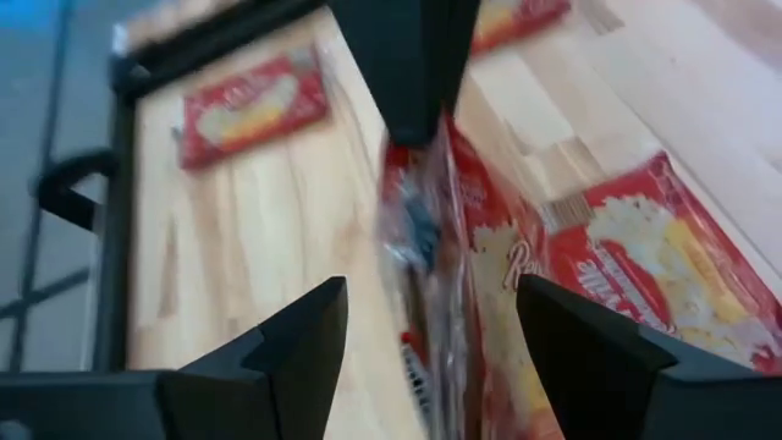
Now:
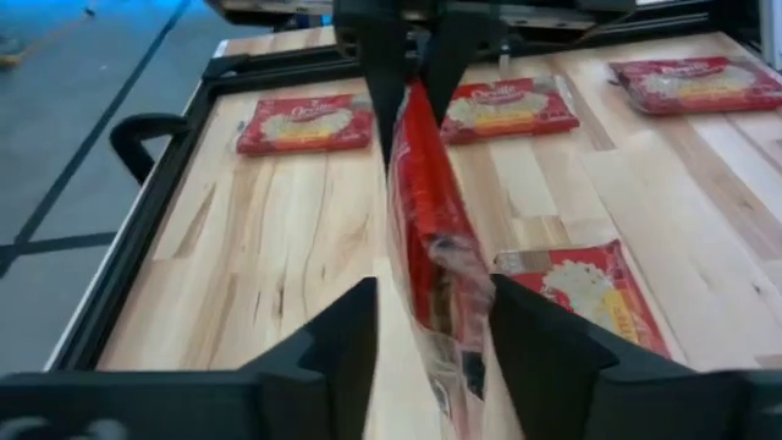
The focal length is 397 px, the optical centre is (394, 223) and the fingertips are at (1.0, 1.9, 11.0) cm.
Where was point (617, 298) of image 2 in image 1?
[683, 231]
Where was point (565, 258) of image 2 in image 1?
[605, 196]
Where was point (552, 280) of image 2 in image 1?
[598, 230]
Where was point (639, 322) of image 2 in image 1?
[716, 252]
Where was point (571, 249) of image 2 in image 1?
[609, 182]
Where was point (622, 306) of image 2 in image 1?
[691, 238]
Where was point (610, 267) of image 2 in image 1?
[663, 192]
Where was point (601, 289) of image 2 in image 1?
[660, 224]
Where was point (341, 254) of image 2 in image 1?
[340, 259]
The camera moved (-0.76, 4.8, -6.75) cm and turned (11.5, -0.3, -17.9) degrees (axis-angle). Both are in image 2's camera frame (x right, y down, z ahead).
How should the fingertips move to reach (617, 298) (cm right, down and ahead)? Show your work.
Same point in image 1: (683, 231)
Lens distortion: small
With the camera's turn undone = (683, 231) rotated by (-11.5, 0.3, 17.9) degrees = (670, 406)
Parallax in y = 406 - 298 = 108 px
Pixels from centre = 406 - 223 = 183 px
Depth = (focal length * move down - pixels from centre * move ahead) / parallax = (397 * 4.8 - 183 * (-6.75)) / 108 = (1905.6 - (-1235.25)) / 108 = 3140.85 / 108 = 29.1 cm
Right of the camera ~ 16.5 cm
Down from the camera ~ 5.6 cm
Offset = (right, down, depth) - fingertips = (16.5, 5.6, 29.1) - (1.0, 1.9, 11.0) = (15.5, 3.7, 18.1) cm
Between the fingers? no
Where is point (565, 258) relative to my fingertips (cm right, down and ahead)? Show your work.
Same point in image 1: (605, 196)
Lens distortion: small
With the camera's turn undone = (605, 196) rotated by (-11.5, 0.3, 17.9) degrees = (598, 343)
Parallax in y = 343 - 258 = 85 px
Pixels from centre = 343 - 223 = 120 px
Depth = (focal length * move down - pixels from centre * move ahead) / parallax = (397 * 4.8 - 120 * (-6.75)) / 85 = (1905.6 - (-810)) / 85 = 2715.6 / 85 = 31.9 cm
Right of the camera = (x - centre x) * depth / focal length = (565 - 394) * 31.9 / 397 = 13.7 cm
Down from the camera = (y - centre y) * depth / focal length = (258 - 223) * 31.9 / 397 = 2.8 cm
Offset = (right, down, depth) - fingertips = (13.7, 2.8, 31.9) - (1.0, 1.9, 11.0) = (12.7, 0.9, 20.9) cm
Between the fingers? no
